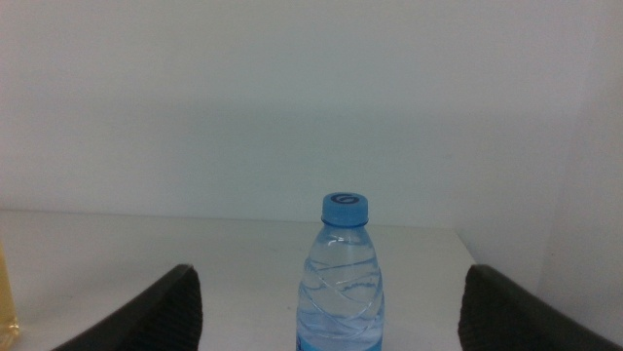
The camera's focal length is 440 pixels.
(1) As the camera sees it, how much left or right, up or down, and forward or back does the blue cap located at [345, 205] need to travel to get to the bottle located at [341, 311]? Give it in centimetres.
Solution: Left: 0.3 cm, then down: 7.2 cm, then back: 0.0 cm.
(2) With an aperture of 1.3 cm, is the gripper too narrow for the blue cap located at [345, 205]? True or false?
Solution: True.
